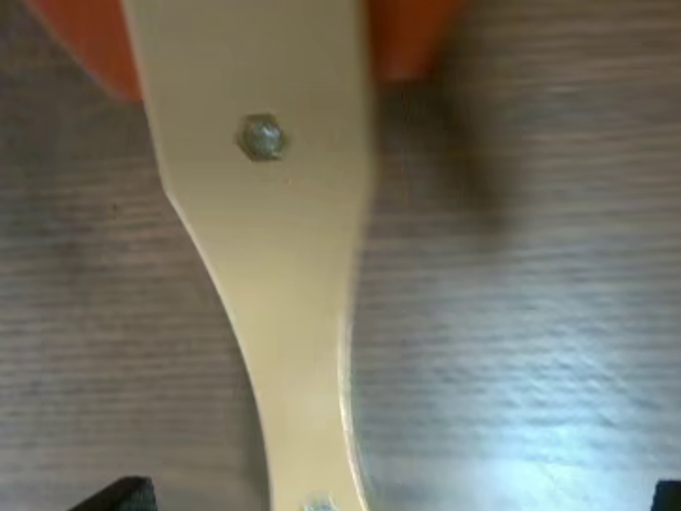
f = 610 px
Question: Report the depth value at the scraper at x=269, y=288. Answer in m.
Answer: 0.10 m.

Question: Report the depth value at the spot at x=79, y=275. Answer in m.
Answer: 0.12 m.

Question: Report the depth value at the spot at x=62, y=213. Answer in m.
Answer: 0.12 m.

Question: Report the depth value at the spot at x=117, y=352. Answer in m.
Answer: 0.13 m.

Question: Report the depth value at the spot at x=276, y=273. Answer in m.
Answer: 0.10 m.

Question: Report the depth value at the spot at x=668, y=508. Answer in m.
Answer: 0.08 m.

